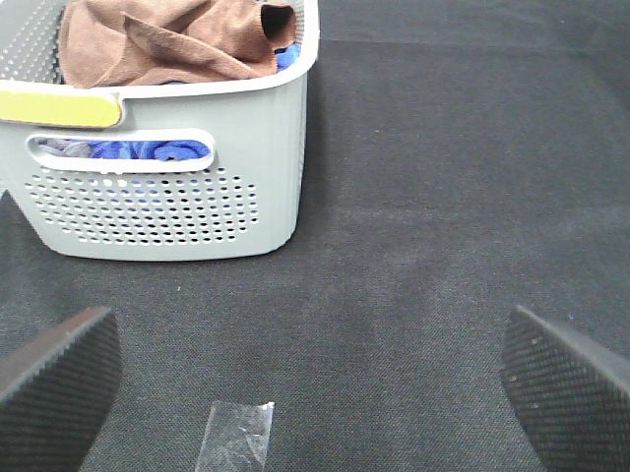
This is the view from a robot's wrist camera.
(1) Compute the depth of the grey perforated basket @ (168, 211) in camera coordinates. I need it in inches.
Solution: 14.7 inches.
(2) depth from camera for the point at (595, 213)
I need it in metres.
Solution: 0.487 metres.
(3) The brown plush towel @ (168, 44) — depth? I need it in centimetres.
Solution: 43.9 centimetres.
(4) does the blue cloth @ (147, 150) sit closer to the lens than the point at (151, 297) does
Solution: Yep.
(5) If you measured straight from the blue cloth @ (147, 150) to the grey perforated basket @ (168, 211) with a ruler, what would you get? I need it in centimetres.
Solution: 6.2 centimetres.
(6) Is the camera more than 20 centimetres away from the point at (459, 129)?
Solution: Yep.
